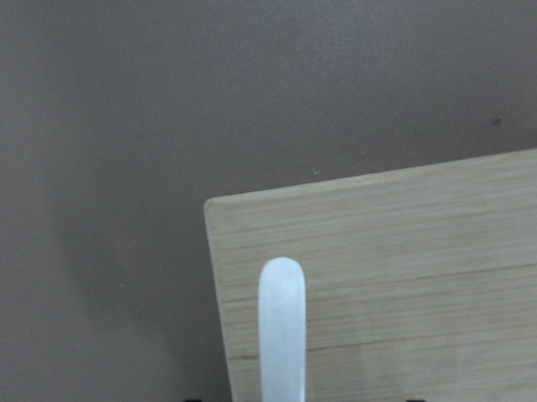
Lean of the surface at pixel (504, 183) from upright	89 degrees
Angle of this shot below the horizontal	85 degrees
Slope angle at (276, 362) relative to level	6 degrees
